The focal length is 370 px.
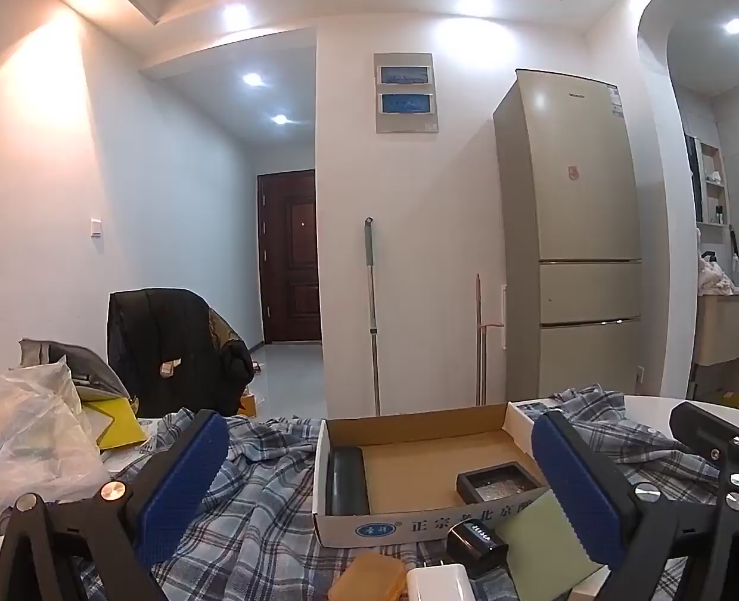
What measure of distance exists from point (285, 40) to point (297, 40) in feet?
0.249

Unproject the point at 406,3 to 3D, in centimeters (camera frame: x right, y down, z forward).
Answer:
(19.5, -171.3, 159.4)

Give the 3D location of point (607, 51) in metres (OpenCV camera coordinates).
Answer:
(1.396, -1.495, 1.449)

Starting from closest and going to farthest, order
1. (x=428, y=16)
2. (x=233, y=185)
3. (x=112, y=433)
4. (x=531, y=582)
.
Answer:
(x=531, y=582) < (x=112, y=433) < (x=428, y=16) < (x=233, y=185)

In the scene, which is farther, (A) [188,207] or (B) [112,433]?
(A) [188,207]

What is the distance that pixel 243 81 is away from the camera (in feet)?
7.923

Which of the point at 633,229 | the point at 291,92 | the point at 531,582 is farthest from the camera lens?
the point at 291,92

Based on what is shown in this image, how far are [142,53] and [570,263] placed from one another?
2.801 m

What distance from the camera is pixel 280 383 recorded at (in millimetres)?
3037

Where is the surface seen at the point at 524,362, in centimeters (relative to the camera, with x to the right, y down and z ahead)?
(69.5, 27.5, 152.4)

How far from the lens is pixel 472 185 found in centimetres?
176.2

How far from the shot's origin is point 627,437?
0.317 meters

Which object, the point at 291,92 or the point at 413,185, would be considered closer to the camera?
the point at 413,185

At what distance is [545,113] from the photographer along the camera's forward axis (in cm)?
123.6

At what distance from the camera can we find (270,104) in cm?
293.1

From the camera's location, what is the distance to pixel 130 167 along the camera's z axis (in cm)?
189.8

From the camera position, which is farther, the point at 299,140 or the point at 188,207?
the point at 299,140

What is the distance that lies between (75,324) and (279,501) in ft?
6.044

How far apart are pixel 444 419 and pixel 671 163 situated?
1.846 m

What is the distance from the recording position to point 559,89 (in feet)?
3.985

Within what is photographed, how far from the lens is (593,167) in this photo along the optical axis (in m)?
1.239

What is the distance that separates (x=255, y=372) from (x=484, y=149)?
2.666 m

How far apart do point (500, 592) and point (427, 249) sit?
5.562ft
